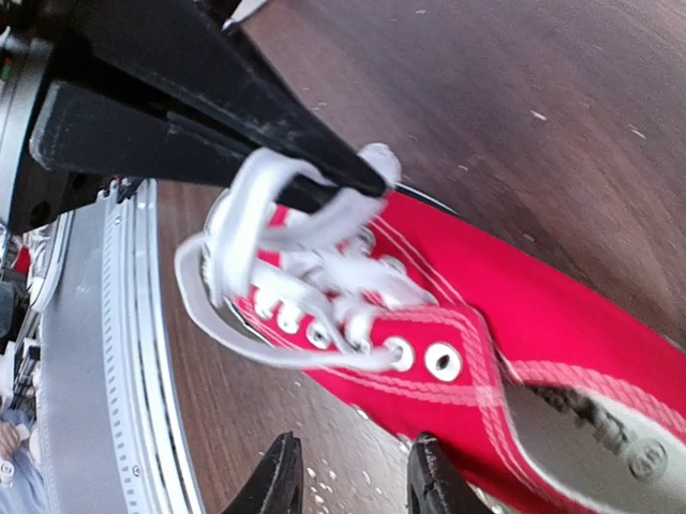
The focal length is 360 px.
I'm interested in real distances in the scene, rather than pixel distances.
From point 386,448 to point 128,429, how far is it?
9.83 inches

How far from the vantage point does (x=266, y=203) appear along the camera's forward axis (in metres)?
0.064

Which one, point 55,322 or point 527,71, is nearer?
point 527,71

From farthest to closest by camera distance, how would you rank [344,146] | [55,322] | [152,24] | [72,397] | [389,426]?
[55,322] → [72,397] → [389,426] → [344,146] → [152,24]

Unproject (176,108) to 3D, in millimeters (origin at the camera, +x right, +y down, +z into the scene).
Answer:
(-34, -29, 62)

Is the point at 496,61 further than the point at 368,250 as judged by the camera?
Yes

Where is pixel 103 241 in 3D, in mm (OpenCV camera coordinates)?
(-312, -17, 392)

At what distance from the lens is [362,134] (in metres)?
0.200

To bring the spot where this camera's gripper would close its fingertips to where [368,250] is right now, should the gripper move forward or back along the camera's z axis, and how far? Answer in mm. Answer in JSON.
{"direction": "forward", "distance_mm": 26}

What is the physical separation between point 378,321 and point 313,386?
0.080 metres

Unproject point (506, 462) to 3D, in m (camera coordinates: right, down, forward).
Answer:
(0.038, 0.050, 0.073)

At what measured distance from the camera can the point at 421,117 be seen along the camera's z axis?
7.12 inches

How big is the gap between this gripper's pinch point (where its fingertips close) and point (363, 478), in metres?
0.070

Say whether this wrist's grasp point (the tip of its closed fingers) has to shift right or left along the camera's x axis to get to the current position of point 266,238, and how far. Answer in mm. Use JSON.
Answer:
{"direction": "left", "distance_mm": 19}

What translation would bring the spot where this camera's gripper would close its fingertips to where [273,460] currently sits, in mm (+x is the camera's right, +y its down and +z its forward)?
(-19, -6, -17)

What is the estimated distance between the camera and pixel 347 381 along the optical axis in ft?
0.368

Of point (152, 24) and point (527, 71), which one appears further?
point (527, 71)

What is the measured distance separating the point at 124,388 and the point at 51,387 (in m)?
0.333

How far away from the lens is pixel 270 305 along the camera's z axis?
13.9 cm

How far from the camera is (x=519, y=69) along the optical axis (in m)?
0.156

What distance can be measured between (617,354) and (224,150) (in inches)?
3.80

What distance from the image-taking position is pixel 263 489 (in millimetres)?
64

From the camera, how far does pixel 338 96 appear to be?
22.2 centimetres

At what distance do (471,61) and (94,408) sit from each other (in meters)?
0.457

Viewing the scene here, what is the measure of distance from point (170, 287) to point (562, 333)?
0.273 meters

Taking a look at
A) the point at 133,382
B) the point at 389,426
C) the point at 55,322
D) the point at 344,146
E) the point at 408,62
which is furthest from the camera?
the point at 55,322

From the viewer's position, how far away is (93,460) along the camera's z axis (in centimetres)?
28.8
